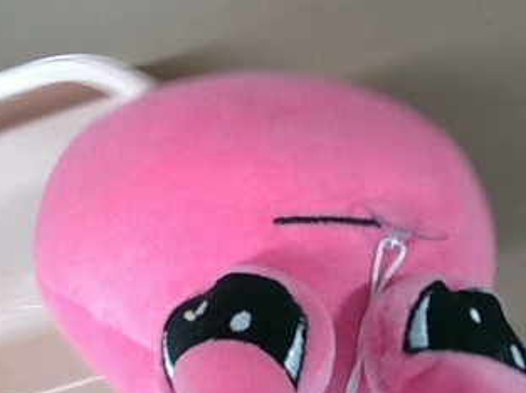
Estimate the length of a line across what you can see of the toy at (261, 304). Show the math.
True size ≈ 16.2 cm
Endpoints: (86, 360), (491, 231)
Size in the image = √((491 − 86)² + (360 − 231)²) = 425 px
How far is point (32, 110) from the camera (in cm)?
50.2
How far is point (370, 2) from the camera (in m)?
0.50
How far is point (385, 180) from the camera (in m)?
0.24
